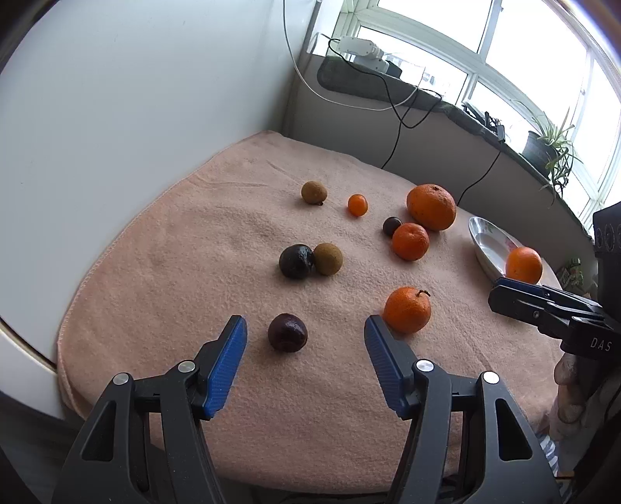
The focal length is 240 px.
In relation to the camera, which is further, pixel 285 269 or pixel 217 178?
pixel 217 178

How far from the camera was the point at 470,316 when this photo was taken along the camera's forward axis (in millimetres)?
201

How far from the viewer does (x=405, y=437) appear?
111 millimetres

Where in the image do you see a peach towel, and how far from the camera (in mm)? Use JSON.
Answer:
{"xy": [163, 294], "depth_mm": 143}

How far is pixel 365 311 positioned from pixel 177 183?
0.720 feet

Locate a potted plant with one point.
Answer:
(550, 143)

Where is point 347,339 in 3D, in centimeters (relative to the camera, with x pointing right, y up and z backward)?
(2.8, -5.6, -15.7)

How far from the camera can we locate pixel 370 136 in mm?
500

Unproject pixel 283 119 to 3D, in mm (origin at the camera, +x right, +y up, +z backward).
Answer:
(-55, 343, -518)

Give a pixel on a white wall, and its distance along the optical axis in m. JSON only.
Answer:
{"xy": [136, 97], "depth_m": 0.111}

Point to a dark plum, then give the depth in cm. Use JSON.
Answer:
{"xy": [287, 332], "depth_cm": 13.4}

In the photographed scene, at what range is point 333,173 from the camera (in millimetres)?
346

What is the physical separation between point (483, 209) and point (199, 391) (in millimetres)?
732

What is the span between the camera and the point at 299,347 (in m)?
0.14

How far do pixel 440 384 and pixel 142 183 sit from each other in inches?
9.51

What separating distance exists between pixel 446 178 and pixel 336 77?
36.4 cm

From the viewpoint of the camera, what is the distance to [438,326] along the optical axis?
0.18m

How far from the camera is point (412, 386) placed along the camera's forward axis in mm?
66

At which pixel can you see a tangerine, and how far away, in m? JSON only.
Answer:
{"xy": [408, 309], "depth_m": 0.157}

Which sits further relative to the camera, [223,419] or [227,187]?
[227,187]

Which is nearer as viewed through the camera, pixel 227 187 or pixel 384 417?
pixel 384 417

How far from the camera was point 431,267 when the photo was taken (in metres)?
0.24

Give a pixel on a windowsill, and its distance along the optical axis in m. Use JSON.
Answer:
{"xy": [359, 81], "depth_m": 0.419}
